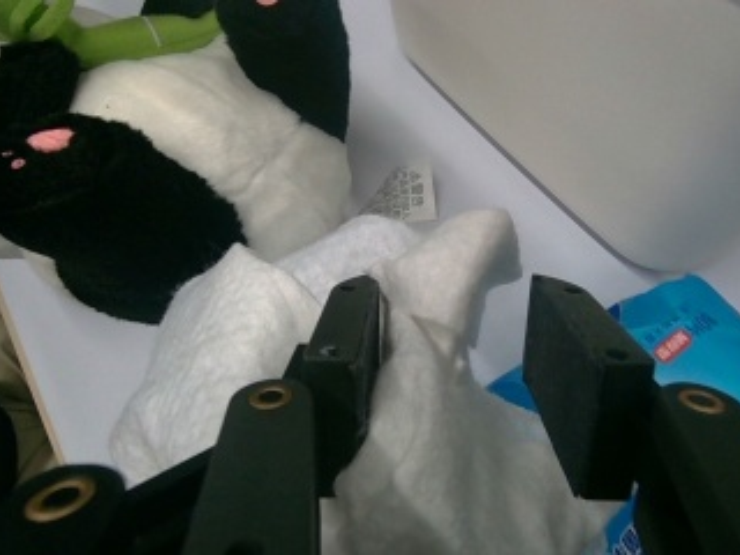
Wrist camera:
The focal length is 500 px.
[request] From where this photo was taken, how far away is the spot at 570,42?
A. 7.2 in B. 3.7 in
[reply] A
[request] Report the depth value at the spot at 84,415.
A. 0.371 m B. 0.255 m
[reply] B
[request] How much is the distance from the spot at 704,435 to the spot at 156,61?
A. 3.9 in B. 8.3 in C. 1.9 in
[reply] B
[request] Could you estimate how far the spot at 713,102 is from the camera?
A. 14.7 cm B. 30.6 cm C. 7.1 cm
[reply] A
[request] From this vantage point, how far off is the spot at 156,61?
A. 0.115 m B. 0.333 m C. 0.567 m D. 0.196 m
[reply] D
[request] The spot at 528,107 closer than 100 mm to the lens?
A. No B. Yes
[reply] A
